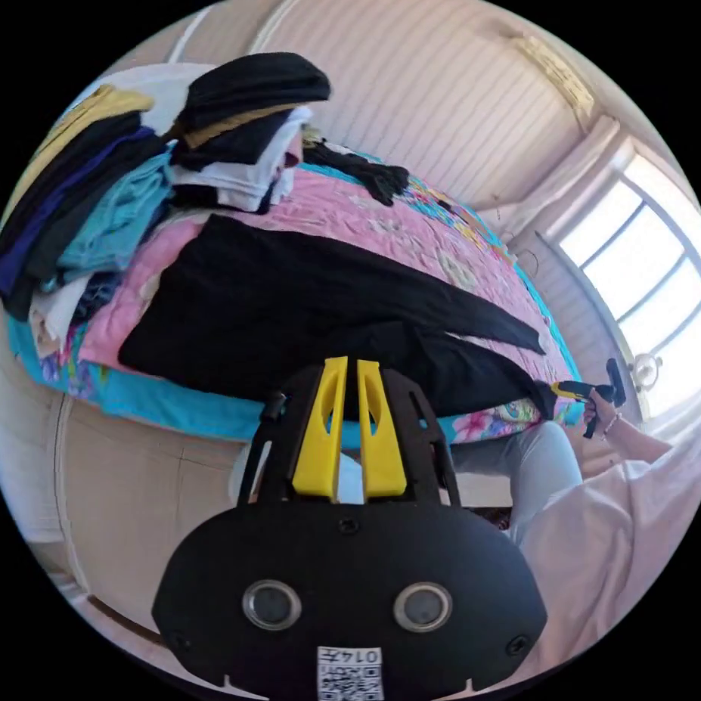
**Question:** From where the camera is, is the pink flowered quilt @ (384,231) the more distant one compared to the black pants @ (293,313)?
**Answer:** Yes

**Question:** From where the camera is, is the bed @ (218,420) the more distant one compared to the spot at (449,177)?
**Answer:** No

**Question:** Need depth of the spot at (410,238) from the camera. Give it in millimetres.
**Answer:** Approximately 670 mm.

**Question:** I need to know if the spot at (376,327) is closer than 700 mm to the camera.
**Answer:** Yes

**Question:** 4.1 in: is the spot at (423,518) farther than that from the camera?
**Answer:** No

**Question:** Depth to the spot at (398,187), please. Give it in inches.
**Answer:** Estimated at 37.4 in.

